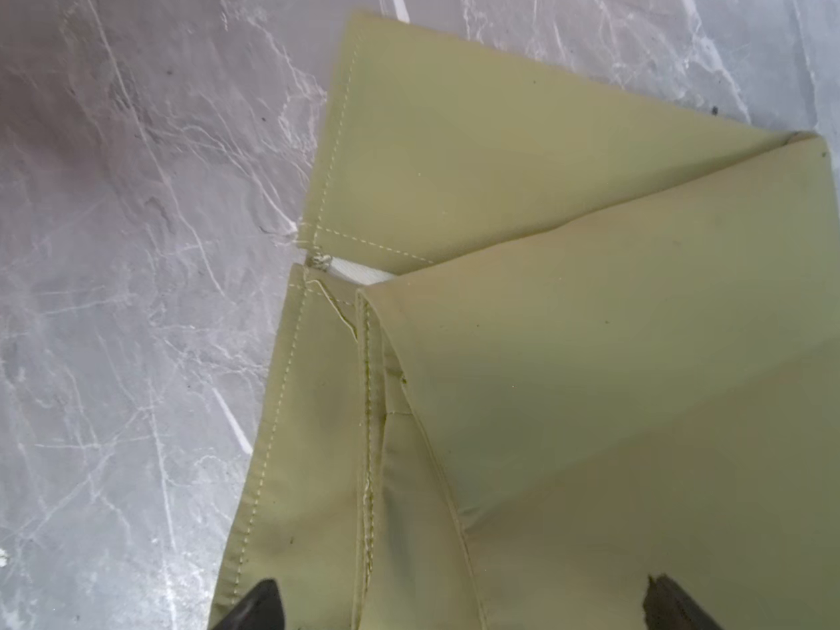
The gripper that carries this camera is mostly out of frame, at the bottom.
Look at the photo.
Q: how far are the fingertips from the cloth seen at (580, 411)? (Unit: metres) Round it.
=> 0.08 m
